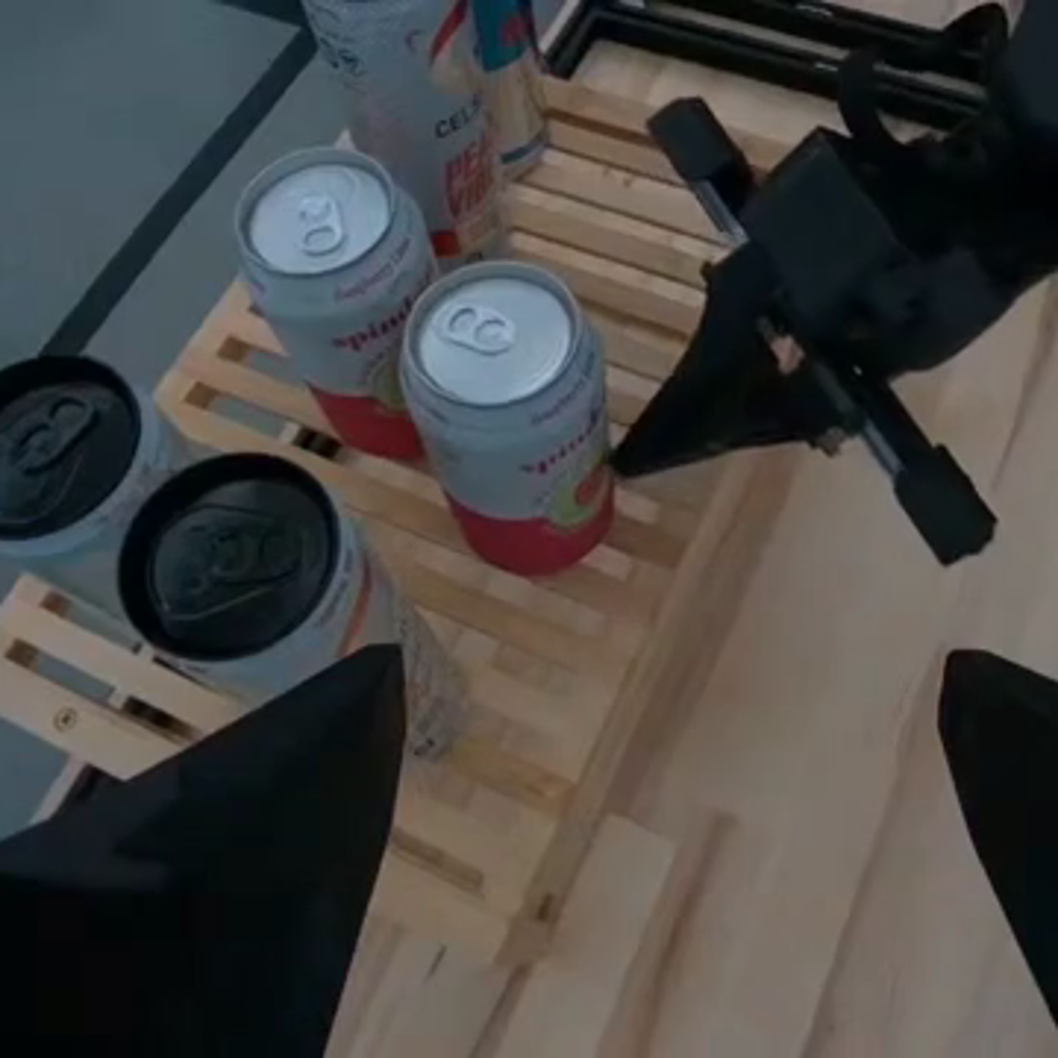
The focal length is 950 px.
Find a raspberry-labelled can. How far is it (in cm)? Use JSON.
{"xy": [330, 233], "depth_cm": 31.2}
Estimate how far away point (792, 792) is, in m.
0.508
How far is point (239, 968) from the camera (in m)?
0.068
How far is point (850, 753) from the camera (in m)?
0.515
